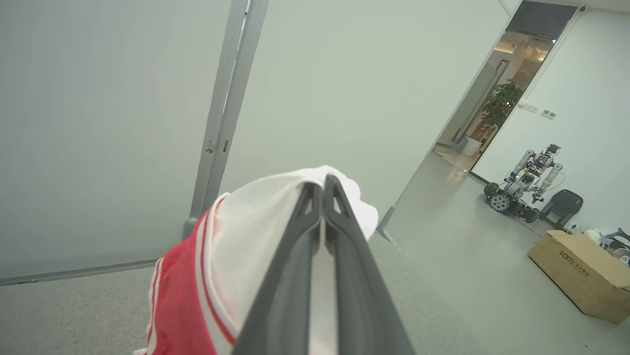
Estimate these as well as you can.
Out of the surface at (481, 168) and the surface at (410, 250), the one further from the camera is the surface at (481, 168).
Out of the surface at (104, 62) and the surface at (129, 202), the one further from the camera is the surface at (129, 202).
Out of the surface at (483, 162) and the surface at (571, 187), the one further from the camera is the surface at (483, 162).
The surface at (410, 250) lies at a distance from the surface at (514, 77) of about 3.54 m.
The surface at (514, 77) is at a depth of 3.43 m.
